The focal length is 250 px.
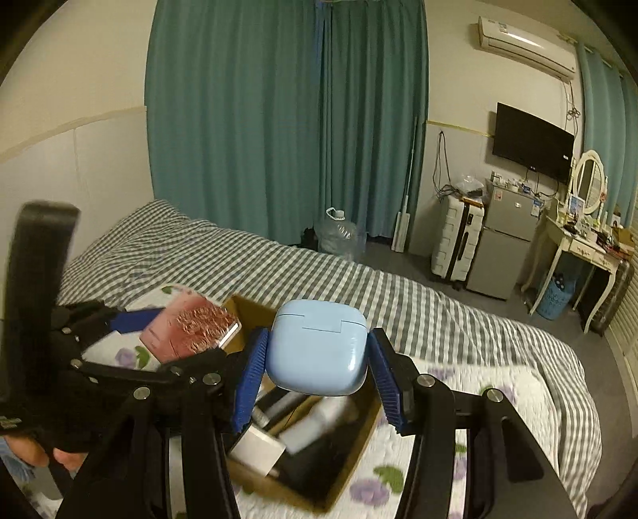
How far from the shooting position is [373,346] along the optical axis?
0.102m

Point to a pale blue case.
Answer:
(317, 347)

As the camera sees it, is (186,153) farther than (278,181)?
No

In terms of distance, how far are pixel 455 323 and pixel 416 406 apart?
39.7cm

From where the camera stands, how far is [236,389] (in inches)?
2.74

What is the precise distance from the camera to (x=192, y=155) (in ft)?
3.407

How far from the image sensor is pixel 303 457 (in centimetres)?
21.6

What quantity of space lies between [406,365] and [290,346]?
0.162ft

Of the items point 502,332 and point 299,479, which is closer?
point 299,479

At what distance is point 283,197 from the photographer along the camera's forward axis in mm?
1799

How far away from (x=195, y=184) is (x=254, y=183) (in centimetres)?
42.8

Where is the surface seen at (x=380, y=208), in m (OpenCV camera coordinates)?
(0.550, -0.538, 2.124)

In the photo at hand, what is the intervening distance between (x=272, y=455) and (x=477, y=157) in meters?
2.084

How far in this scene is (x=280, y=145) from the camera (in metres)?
1.571

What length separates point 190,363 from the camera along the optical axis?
12.6 centimetres

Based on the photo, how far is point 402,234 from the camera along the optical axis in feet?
6.903

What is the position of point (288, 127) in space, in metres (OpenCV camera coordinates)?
(-0.227, -1.031, 1.583)

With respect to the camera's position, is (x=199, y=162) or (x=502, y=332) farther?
(x=199, y=162)
